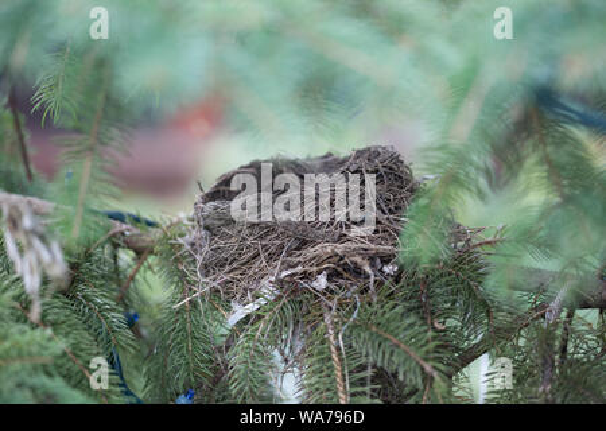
the depth at the nest made of twigs, in centimetres? Roughly 43.0 cm from the viewpoint.
